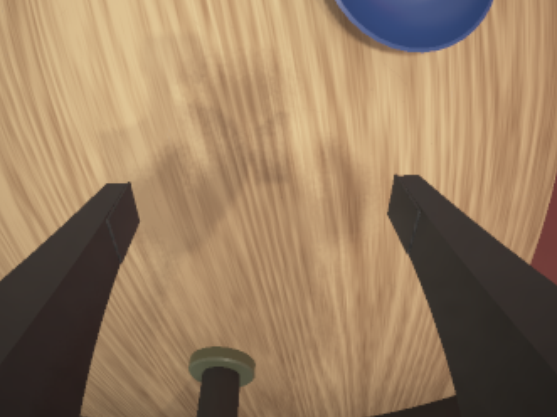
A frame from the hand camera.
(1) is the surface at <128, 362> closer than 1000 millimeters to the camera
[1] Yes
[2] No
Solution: [1]
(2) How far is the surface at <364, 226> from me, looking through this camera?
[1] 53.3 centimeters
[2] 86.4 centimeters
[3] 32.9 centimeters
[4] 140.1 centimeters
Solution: [3]
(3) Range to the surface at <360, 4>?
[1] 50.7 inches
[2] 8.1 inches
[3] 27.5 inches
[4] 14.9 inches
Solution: [2]
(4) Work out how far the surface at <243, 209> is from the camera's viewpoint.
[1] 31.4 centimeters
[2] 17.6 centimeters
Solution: [1]
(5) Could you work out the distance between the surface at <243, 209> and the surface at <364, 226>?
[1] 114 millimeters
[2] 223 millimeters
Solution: [1]
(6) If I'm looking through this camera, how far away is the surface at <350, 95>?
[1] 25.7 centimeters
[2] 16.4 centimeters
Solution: [1]
